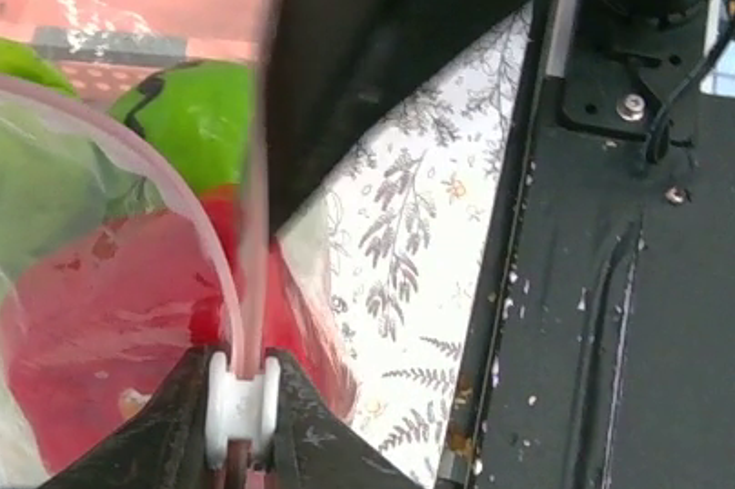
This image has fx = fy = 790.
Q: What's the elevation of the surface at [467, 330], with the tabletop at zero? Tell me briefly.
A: It's 0.0 inches up.
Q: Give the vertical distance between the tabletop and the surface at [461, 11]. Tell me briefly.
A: Its height is 12.7 inches.
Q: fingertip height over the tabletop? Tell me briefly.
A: The tips are 10.1 inches up.
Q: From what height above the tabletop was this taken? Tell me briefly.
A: It's 15.9 inches up.
